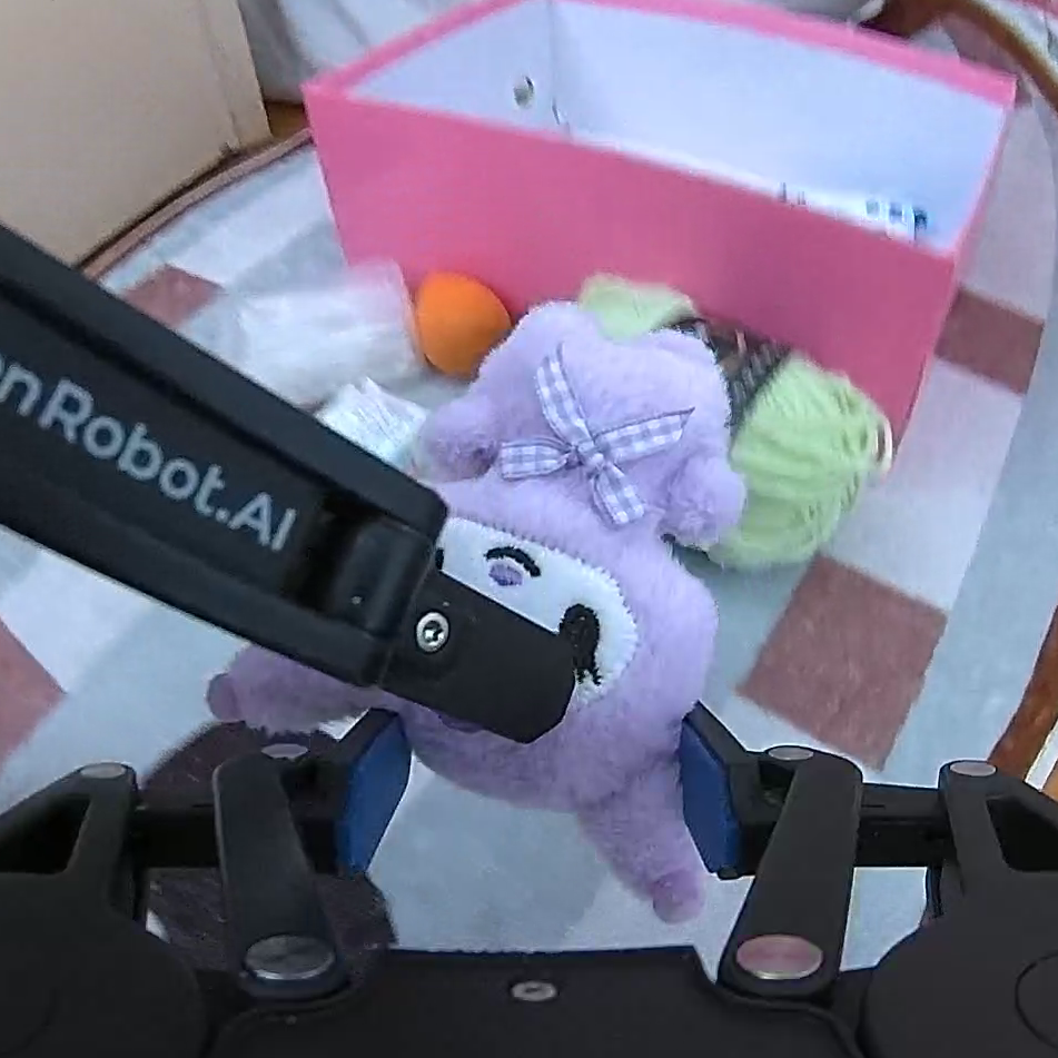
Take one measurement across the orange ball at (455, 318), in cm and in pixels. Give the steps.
Physical size ≈ 4.0 cm
Edge pixels: (425, 357), (483, 285)
Apparent size = √((483 - 425)² + (357 - 285)²) = 92 px
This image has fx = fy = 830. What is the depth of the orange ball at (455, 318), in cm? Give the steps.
Distance = focal length × physical size / apparent size = 830 × 4.0 / 92 = 36.1 cm
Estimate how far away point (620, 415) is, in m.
0.140
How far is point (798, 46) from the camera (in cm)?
37.0
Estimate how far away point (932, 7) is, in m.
0.378
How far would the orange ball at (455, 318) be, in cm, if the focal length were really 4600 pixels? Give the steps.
Distance = focal length × physical size / apparent size = 4600 × 4.0 / 92 = 200.0 cm
